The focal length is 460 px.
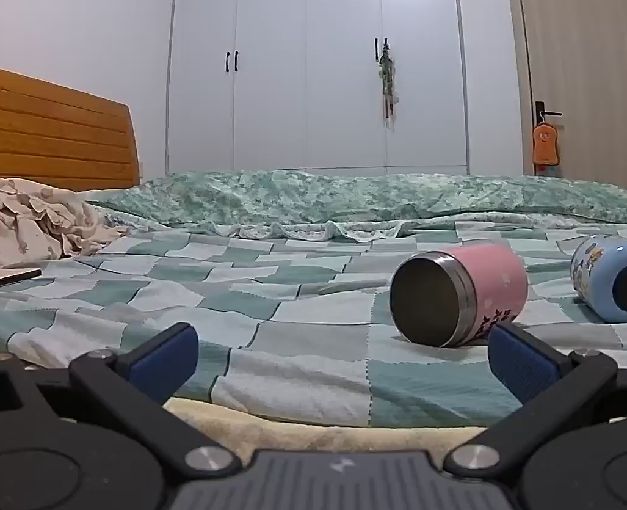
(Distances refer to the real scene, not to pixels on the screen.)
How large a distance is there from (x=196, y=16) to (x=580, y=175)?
248.2 centimetres

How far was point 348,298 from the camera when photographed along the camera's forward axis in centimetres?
52.7

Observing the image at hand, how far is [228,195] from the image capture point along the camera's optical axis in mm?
1378

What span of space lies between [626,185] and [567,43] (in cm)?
87.6

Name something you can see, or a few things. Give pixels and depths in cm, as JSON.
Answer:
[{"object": "blue cup", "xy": [618, 285], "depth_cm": 35.4}, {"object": "folded green quilt", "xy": [377, 196], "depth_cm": 127.6}, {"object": "pink cup", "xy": [460, 297], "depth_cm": 33.4}]

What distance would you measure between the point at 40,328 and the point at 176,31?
270.4cm

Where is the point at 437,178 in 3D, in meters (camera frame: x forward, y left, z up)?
(1.277, -0.357, 0.220)

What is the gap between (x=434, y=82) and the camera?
2278 millimetres

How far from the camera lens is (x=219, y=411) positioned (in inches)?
10.23

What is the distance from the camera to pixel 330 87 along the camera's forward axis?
2.400 metres

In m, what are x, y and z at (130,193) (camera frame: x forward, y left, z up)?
(1.412, 0.602, 0.190)

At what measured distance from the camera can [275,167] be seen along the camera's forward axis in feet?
8.277

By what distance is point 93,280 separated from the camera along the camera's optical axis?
2.115 feet

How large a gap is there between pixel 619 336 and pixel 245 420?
0.285 metres

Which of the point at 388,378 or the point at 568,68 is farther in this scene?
the point at 568,68

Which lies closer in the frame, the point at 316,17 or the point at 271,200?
the point at 271,200

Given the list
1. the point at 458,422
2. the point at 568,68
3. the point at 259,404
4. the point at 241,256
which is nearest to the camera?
the point at 458,422

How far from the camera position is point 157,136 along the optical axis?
256.0cm
